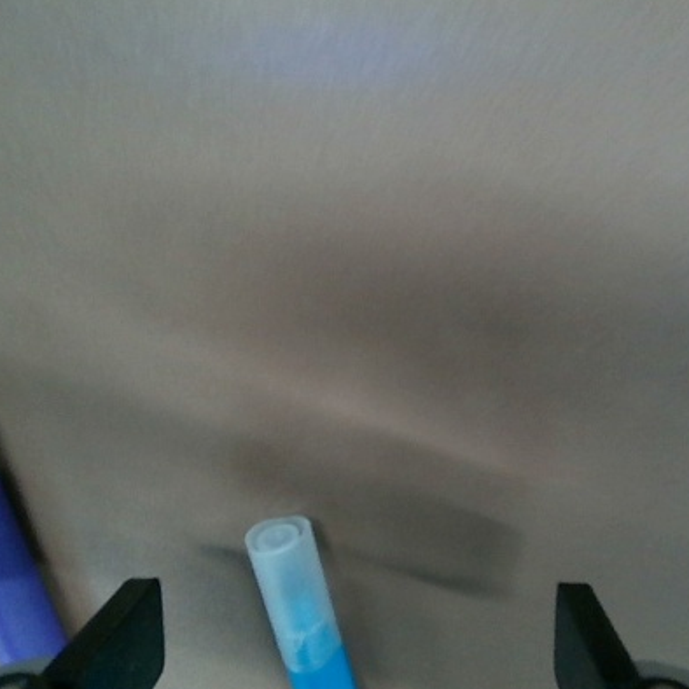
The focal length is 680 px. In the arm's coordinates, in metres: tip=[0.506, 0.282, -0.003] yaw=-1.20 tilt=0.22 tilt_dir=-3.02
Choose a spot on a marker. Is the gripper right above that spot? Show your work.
Marker: pixel (280, 542)
Where the gripper would land: (368, 595)
Error right in the picture: about -0.020 m
Error up in the picture: about 0.018 m
Picture right, in the arm's axes = (cos(yaw), sin(yaw)) = (cos(-1.20), sin(-1.20)) = (0.362, -0.932)
Picture up, in the arm's axes = (-sin(yaw), cos(yaw)) = (0.932, 0.362)
Move = error right * picture right + error up * picture up = -0.020 * (0.362, -0.932) + 0.018 * (0.932, 0.362) = (0.010, 0.025) m
Goal = tip + move = (0.506, 0.282) + (0.010, 0.025) = (0.516, 0.307) m
Distance to move = sqrt(0.010^2 + 0.025^2) = 0.027 m
Lined up (within 0.02 m)? 0.027 >= 0.02, so no
